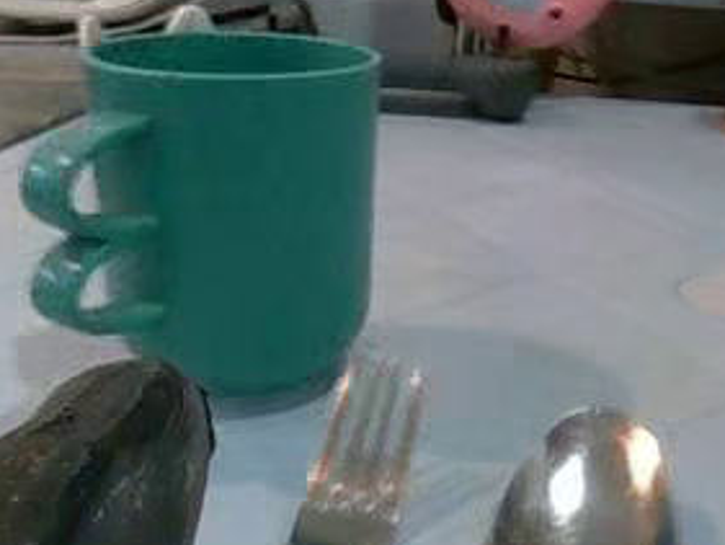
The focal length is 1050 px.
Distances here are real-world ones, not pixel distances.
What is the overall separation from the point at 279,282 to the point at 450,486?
2.79 inches

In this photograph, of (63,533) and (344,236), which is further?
(344,236)

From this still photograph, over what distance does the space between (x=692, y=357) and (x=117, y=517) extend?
0.972 ft

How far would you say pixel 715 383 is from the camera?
0.33m

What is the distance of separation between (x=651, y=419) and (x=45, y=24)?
0.73m

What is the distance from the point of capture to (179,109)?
10.36 inches

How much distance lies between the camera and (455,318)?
0.37m

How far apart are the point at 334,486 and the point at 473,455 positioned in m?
0.05

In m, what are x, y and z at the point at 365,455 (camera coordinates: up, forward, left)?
(-0.047, 0.264, -0.001)

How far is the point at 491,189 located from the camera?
52.8 centimetres

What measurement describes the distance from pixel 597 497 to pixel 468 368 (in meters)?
0.11

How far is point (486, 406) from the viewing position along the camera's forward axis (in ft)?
1.02

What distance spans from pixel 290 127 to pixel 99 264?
0.191ft

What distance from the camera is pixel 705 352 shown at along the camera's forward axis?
1.139ft

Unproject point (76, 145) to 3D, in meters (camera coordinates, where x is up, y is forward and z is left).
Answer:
(0.029, 0.254, 0.067)

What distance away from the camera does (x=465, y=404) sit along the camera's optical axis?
311mm

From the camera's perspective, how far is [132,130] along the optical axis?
0.26 metres

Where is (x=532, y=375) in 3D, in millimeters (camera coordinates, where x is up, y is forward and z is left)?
(-33, 329, -54)

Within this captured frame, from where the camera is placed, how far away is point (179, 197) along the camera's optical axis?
27.0 centimetres
